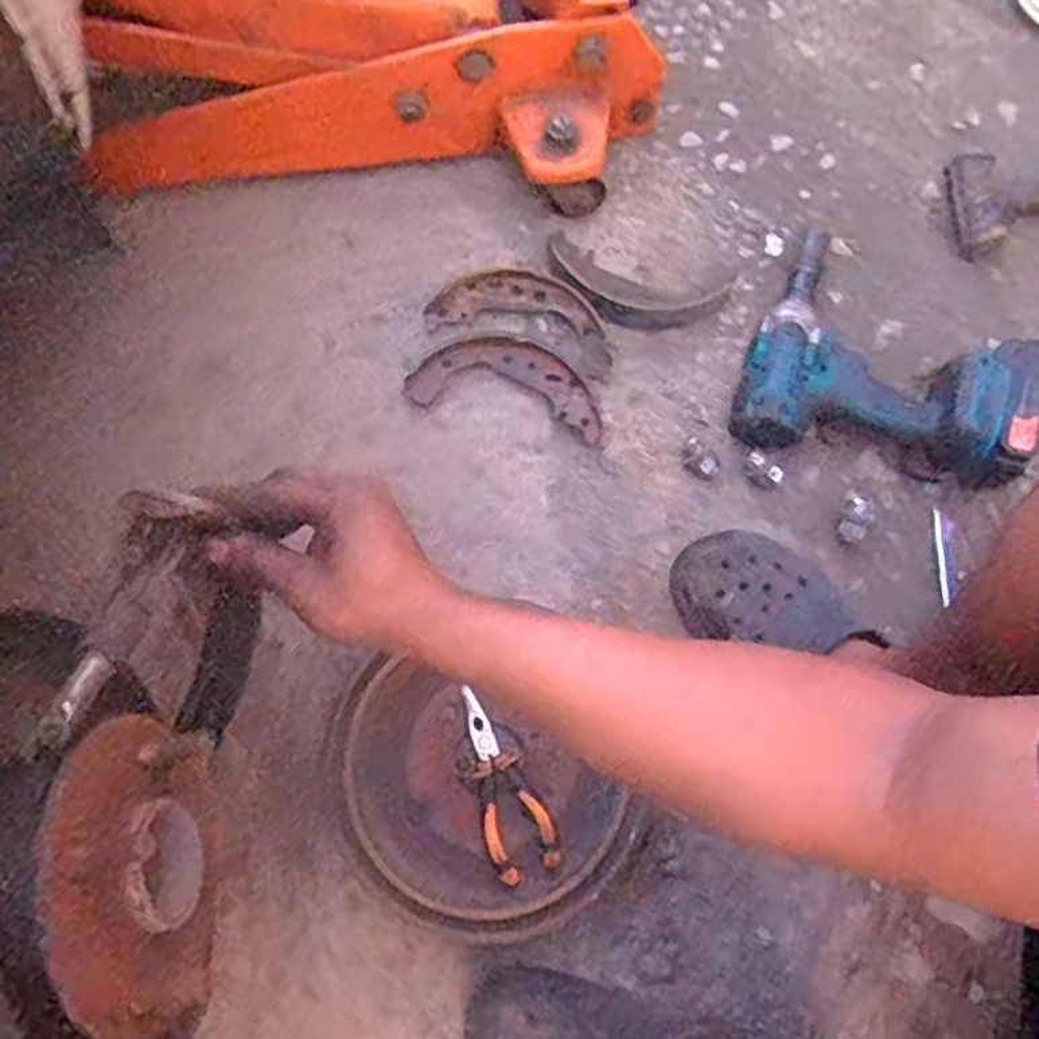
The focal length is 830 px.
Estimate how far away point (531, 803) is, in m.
0.65
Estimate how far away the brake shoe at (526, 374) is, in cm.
75.0
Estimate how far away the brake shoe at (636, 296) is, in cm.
76.2
